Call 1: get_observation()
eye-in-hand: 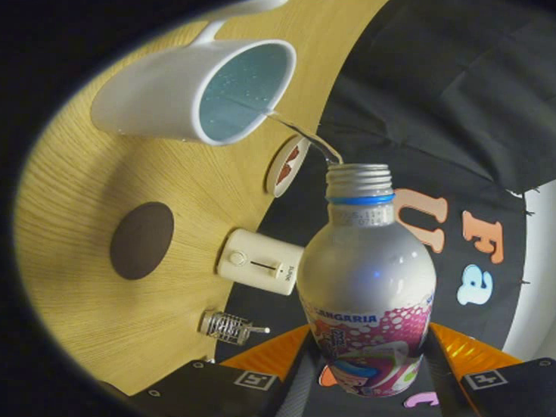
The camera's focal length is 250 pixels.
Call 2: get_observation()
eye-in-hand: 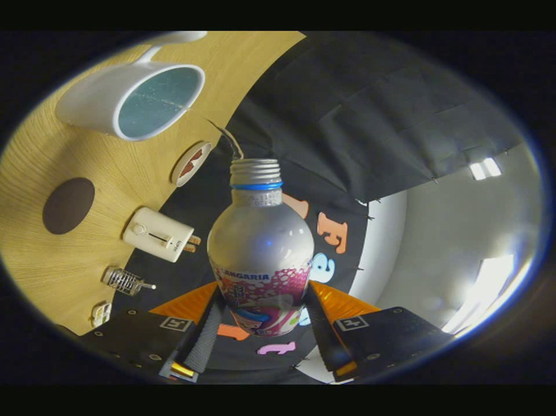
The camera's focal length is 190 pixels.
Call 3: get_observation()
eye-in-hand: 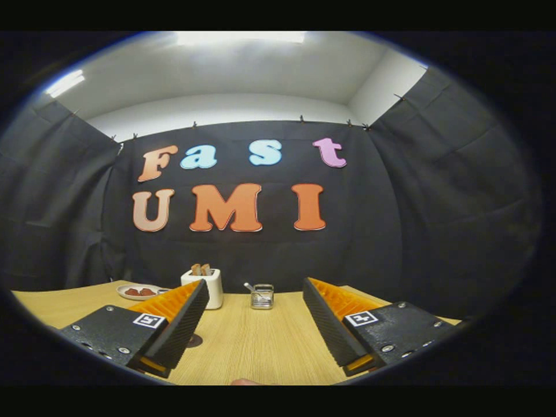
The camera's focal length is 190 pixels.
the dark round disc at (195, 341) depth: 33cm
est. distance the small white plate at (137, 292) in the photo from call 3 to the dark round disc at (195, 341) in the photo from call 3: 50cm
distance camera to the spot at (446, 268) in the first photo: 77cm
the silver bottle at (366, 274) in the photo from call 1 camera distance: 9cm
